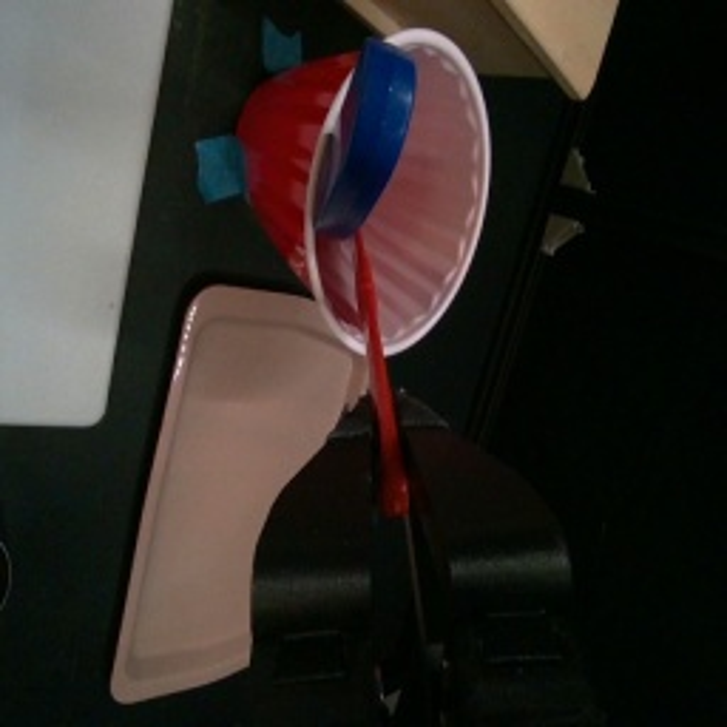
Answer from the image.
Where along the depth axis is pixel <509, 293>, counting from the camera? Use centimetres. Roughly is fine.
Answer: 45 centimetres.
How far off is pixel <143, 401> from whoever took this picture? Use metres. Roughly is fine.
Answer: 0.25 metres.
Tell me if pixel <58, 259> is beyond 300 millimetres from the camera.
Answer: No.
